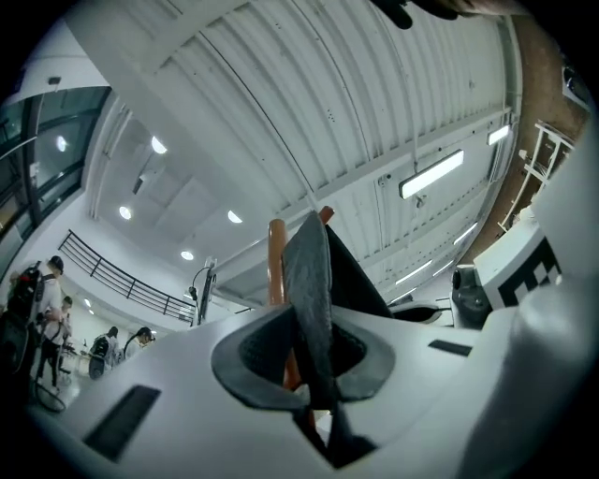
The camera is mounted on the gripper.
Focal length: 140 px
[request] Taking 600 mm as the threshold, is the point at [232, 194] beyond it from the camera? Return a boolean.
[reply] true
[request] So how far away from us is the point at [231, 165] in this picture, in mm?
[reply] It's roughly 1060 mm from the lens.
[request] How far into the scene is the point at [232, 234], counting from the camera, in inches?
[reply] Around 71.9 in.
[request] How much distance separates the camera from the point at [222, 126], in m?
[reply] I'd say 0.881 m.
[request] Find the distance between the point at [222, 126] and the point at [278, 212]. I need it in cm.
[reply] Roughly 102.4 cm in a straight line.
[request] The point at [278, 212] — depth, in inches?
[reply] I'd say 63.5 in.
